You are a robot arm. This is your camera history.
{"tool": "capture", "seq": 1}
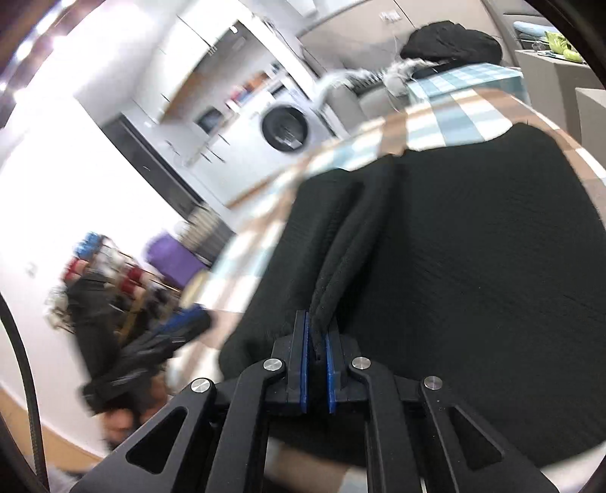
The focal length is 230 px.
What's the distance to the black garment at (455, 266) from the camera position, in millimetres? 140 mm
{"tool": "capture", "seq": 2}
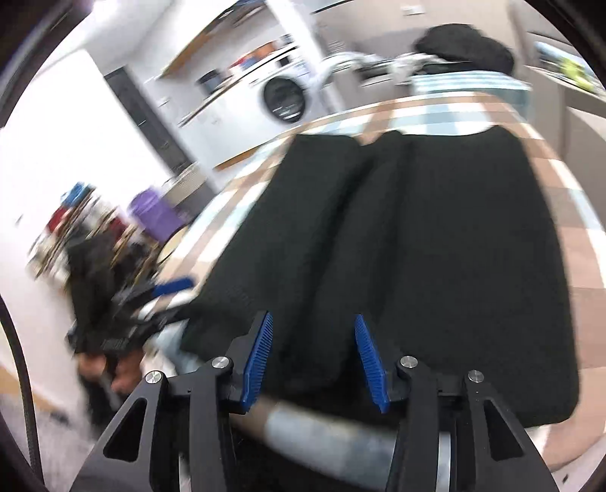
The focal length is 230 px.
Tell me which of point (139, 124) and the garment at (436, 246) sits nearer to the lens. the garment at (436, 246)
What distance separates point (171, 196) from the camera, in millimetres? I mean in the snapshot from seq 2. 1575 mm
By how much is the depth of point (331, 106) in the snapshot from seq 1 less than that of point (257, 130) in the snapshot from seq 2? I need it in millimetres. 811 mm
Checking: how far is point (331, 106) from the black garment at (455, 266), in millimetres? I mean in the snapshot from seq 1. 1929 mm
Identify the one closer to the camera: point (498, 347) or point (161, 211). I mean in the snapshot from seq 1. point (498, 347)
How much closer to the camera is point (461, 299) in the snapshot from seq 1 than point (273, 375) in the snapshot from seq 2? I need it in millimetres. 25 mm
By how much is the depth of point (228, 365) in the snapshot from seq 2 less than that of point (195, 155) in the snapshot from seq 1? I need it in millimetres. 2812 mm
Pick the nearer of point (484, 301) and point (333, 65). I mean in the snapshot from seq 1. point (484, 301)
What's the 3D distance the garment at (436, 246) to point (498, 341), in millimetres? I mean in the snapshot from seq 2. 89 mm
